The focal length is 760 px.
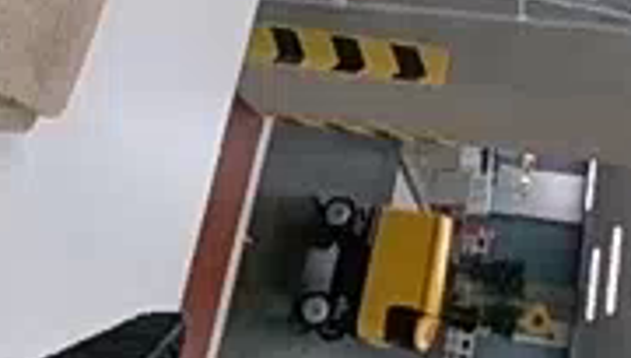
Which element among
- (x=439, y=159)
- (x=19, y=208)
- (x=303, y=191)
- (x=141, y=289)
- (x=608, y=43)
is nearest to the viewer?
(x=19, y=208)

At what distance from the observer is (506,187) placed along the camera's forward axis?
13108 mm

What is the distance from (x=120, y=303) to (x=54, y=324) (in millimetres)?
74

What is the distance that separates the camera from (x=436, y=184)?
7799 millimetres

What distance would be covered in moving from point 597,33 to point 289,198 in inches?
77.62

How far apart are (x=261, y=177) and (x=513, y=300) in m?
10.58

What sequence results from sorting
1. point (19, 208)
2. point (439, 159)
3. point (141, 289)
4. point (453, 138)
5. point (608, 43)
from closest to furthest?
point (19, 208) → point (141, 289) → point (608, 43) → point (453, 138) → point (439, 159)

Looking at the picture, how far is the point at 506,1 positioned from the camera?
7.449 feet

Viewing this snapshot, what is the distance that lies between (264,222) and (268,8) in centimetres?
131.5

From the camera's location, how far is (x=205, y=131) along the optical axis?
2.107ft

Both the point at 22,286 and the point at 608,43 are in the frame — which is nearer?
the point at 22,286

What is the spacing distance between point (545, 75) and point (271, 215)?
172.6 centimetres

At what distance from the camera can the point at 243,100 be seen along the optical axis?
119.74 inches

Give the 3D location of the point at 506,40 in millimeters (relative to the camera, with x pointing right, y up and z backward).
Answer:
(585, 425, -2260)

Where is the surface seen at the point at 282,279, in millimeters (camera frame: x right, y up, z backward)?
(-140, -489, -3957)

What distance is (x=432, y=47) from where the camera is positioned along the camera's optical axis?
2.28 meters

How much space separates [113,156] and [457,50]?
1.90 m

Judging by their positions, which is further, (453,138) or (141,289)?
(453,138)

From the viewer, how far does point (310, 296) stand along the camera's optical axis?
4297mm

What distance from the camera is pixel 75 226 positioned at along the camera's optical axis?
49.0 centimetres

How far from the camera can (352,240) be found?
4.62 meters

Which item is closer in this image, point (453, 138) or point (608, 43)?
point (608, 43)

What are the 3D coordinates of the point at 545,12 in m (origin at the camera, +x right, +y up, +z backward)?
(0.706, 0.514, -2.245)
